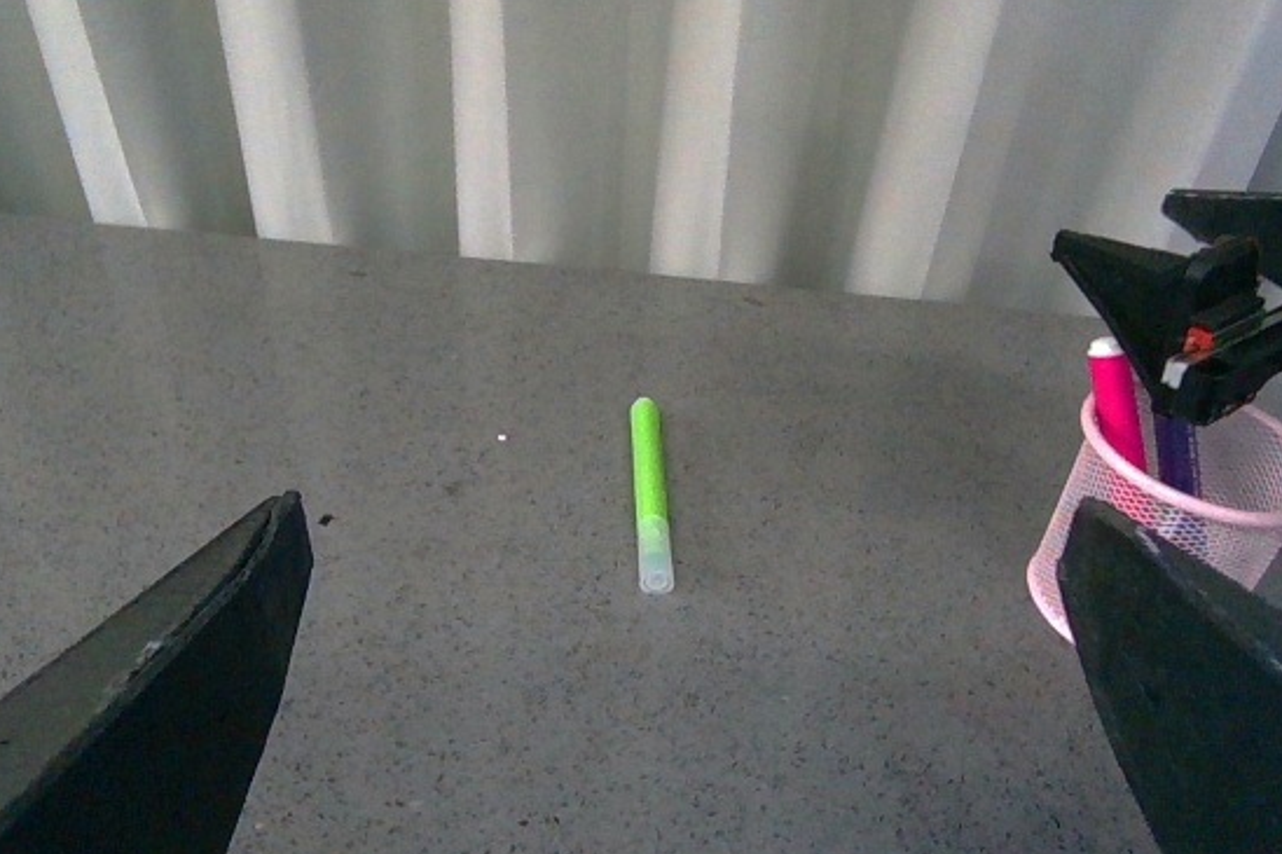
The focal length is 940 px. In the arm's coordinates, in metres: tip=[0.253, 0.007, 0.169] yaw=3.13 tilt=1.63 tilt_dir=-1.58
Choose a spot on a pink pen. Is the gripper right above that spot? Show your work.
Pink pen: at (1119, 398)
Going straight down, the gripper lands: below the image
Error right in the image ≈ 0.207 m
Error up in the image ≈ 0.240 m
Image right, in the arm's axes = (cos(yaw), sin(yaw)) = (cos(3.13), sin(3.13)) = (-1.000, 0.012)
Image up, in the arm's axes = (-sin(yaw), cos(yaw)) = (-0.012, -1.000)
Move = error right × image right + error up × image up = 0.207 × (-1.000, 0.012) + 0.240 × (-0.012, -1.000) = (-0.210, -0.238) m
Goal = tip + move = (0.253, 0.007) + (-0.210, -0.238) = (0.043, -0.231) m
Length of the move = √((-0.210)² + (-0.238)²) = 0.317 m
Lined up (within 0.02 m)? 0.317 ≥ 0.02, so no
